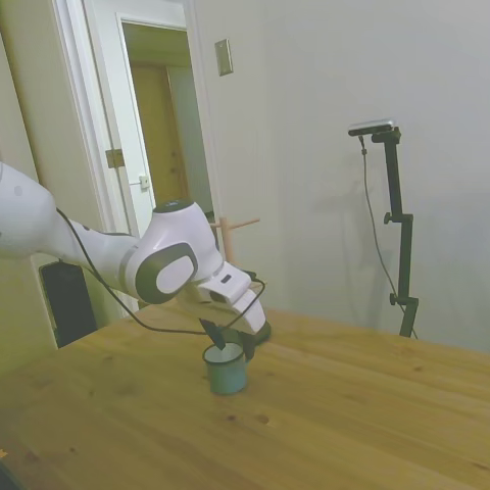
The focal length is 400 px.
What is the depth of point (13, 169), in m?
0.467
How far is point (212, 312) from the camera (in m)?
0.755
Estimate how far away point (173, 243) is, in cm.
62.7
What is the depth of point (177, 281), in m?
0.622
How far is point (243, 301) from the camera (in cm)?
68.6
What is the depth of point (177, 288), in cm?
62.5
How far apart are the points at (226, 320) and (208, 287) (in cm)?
9.2
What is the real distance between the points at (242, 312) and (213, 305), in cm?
8.2
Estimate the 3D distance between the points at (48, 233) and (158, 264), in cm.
16.0
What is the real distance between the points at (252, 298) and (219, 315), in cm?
8.6
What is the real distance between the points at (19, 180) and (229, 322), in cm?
42.1
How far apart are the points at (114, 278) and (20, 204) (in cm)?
22.0
